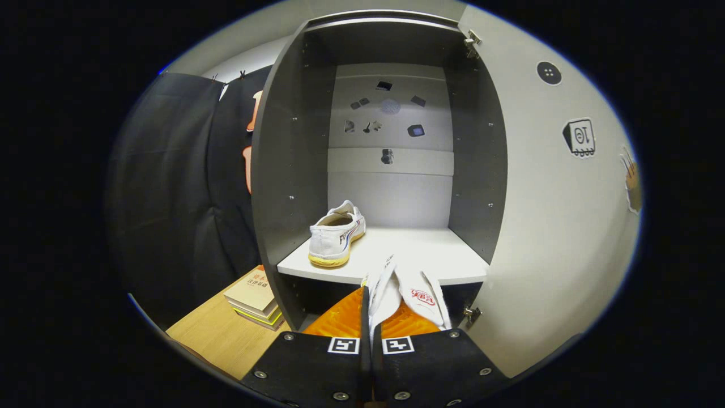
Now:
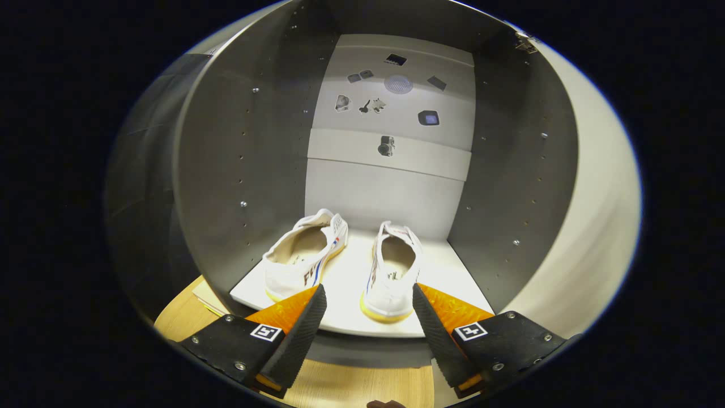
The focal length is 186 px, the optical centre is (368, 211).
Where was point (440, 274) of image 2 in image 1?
[445, 249]
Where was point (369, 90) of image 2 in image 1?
[367, 114]
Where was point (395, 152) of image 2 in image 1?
[394, 160]
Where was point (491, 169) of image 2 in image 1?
[467, 161]
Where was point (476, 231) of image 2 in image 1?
[466, 211]
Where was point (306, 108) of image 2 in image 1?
[323, 133]
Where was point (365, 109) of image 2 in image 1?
[367, 129]
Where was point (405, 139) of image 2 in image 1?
[401, 149]
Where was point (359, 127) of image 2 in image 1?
[364, 144]
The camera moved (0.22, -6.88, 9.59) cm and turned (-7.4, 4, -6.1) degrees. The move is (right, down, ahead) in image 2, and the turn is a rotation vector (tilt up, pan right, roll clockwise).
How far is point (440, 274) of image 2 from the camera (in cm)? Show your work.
Same point in image 1: (445, 249)
Lens distortion: too large to triangulate
Estimated depth ≈ 27.5 cm
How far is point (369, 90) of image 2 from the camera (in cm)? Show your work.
Same point in image 1: (367, 114)
Lens distortion: too large to triangulate
Estimated depth ≈ 31.5 cm
